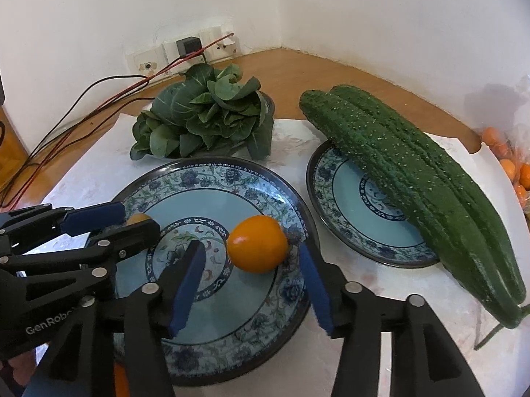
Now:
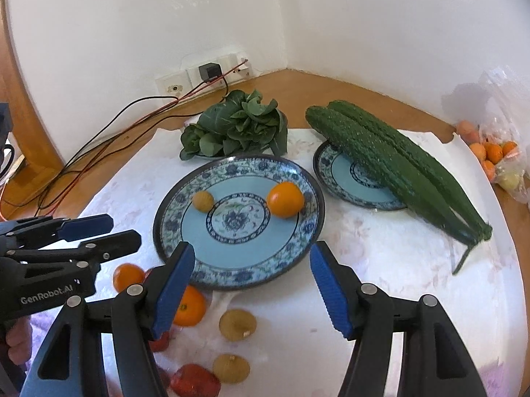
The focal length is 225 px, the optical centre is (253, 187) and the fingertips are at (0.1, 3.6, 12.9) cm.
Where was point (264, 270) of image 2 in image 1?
[217, 355]
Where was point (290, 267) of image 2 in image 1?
[254, 367]
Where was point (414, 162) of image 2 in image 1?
[455, 191]
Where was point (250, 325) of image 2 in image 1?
out of view
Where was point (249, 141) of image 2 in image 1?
[216, 136]
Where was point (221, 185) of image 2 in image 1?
[172, 201]
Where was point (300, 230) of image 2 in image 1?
[278, 295]
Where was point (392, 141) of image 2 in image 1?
[424, 153]
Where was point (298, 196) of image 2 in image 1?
[279, 237]
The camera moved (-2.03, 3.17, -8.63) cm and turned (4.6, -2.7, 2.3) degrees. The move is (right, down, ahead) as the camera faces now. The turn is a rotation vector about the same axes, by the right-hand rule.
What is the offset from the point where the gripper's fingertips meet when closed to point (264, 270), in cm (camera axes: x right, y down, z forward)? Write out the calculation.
Match in image 1: (217, 355)
Lens distortion: too large to triangulate
Estimated depth ≈ 17.5 cm
Right of the camera ≈ 0.9 cm
Down from the camera ≈ 6.8 cm
Offset = (right, down, depth) − fingertips = (0.9, 6.8, 17.5) − (0.1, 3.6, 12.9) = (0.8, 3.2, 4.6) cm
If I closed now, would that point be between the fingertips? no
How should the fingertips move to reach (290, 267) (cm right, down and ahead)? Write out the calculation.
Match in image 1: (254, 367)
Lens distortion: too large to triangulate
Estimated depth ≈ 16.1 cm
Right of the camera ≈ 2.8 cm
Down from the camera ≈ 6.1 cm
Offset = (right, down, depth) − fingertips = (2.8, 6.1, 16.1) − (0.1, 3.6, 12.9) = (2.7, 2.5, 3.2) cm
If I closed now, would that point be between the fingertips? no
